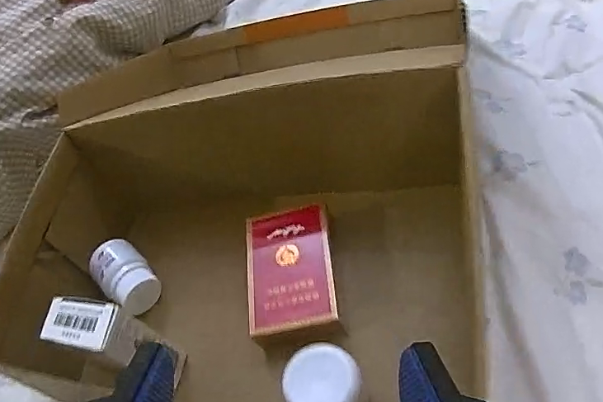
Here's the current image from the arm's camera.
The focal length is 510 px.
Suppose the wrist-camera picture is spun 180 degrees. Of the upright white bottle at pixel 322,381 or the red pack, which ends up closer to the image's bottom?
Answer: the red pack
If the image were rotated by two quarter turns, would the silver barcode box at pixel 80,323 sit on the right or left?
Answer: right
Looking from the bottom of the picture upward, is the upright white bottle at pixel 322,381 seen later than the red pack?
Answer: no
